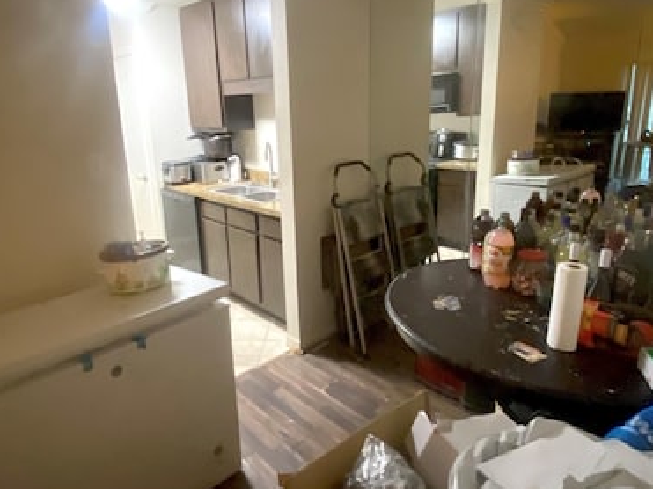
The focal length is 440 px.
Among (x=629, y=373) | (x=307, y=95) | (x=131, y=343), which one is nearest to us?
(x=629, y=373)

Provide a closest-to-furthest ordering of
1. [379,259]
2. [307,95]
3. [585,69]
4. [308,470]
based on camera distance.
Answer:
[308,470] < [585,69] < [307,95] < [379,259]

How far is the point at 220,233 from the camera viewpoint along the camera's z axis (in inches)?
126

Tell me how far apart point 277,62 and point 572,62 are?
4.56ft

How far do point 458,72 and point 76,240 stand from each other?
2178mm

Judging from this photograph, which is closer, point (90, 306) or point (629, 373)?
point (629, 373)

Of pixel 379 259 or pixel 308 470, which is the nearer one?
pixel 308 470

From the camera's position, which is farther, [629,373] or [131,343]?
[131,343]

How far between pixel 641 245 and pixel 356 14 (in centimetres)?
184

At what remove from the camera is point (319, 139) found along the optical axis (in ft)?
8.06

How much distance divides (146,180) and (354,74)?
2.43 meters

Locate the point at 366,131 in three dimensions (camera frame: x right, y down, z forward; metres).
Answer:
(0.24, -0.72, 2.71)

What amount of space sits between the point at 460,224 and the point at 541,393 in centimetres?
192

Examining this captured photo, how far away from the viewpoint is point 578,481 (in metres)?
0.72

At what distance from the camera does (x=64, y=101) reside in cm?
157

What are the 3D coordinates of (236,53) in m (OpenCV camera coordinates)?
(-0.61, -1.30, 2.86)

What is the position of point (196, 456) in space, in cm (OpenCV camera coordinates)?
(-49, 78, 168)

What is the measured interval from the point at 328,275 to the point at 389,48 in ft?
4.66

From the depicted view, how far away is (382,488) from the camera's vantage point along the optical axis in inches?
34.9

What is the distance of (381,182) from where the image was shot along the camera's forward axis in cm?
285

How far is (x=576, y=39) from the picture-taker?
1976mm

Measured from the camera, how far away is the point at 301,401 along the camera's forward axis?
2289 mm

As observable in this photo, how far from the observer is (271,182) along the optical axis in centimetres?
355
